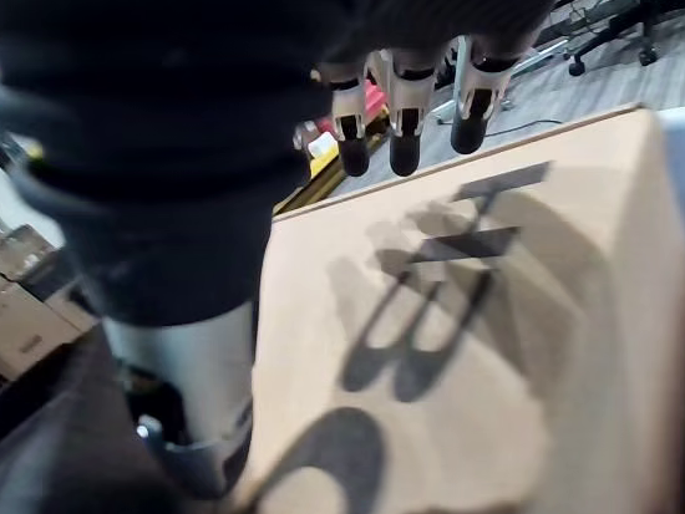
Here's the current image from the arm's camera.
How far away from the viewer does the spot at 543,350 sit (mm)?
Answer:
103 millimeters
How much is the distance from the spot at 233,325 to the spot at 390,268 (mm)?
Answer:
92 millimeters
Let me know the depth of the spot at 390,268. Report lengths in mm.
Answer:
161 millimeters
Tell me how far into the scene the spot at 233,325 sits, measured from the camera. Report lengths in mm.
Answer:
79 millimeters
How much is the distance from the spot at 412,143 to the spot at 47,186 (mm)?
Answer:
125 millimeters
